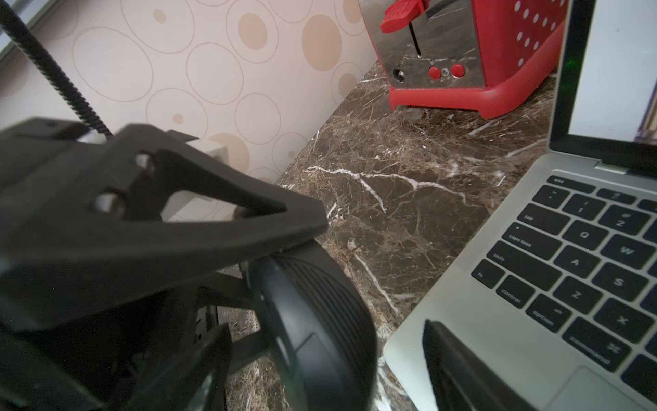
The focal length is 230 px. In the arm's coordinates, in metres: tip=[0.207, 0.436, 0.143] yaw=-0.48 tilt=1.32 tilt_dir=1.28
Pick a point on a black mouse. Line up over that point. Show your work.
Black mouse: pixel (320, 295)
Going straight down, the gripper lands at: (328, 335)
Offset right in the picture ≈ 0.017 m (measured in the arm's xy plane; from this camera angle, the point appears left of the landing spot)
Offset up in the picture ≈ 0.001 m
Picture right, in the arm's axes = (cos(yaw), sin(yaw)) = (cos(-0.48), sin(-0.48)) = (0.887, -0.462)
Picture up, in the arm's axes = (-sin(yaw), cos(yaw)) = (0.462, 0.887)
Move = offset right × picture right + offset up × picture up = 0.017 × (0.887, -0.462) + 0.001 × (0.462, 0.887) = (0.016, -0.007) m
Target = tip + move = (0.207, 0.436) + (0.016, -0.007) = (0.223, 0.429) m
Distance to move = √(0.016² + (-0.007)²) = 0.017 m
Lined up before moving (within 0.02 m)? 0.017 < 0.02, so yes
